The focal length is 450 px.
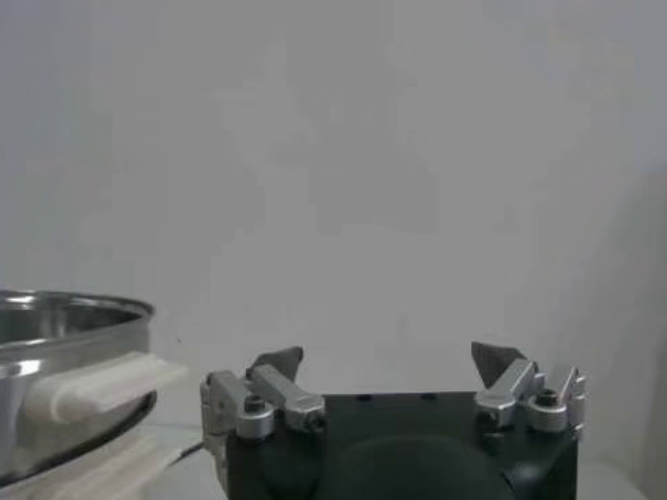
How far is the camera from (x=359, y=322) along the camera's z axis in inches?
25.34

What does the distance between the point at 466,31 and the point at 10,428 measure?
2.078 ft

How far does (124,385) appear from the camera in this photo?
0.278m

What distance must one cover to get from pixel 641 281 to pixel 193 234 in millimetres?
630

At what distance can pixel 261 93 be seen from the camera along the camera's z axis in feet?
2.164

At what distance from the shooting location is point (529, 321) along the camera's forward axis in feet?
1.905

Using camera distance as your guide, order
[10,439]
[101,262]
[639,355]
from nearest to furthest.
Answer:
1. [10,439]
2. [639,355]
3. [101,262]

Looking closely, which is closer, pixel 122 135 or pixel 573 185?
pixel 573 185

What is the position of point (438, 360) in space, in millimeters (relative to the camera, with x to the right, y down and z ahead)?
(147, 156, 616)

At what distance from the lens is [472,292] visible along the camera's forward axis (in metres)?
0.600

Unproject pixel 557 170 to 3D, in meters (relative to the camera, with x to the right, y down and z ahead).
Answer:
(0.301, -0.107, 0.576)

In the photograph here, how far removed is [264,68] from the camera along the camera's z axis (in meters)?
0.658

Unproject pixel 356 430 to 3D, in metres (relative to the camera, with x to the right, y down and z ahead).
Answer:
(0.008, 0.060, 0.148)

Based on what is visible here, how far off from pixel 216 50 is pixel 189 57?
4.2cm

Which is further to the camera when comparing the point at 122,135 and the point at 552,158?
the point at 122,135

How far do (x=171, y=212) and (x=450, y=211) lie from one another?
16.08 inches

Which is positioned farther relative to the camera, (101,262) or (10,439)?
(101,262)

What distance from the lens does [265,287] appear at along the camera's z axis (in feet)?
2.203

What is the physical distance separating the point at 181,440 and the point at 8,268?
39.1cm

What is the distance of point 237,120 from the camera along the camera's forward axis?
667 millimetres

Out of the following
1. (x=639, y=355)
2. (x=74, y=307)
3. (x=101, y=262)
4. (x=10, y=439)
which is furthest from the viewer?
(x=101, y=262)

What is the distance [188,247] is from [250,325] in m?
0.149

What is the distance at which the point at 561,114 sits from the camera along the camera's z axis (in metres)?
0.576
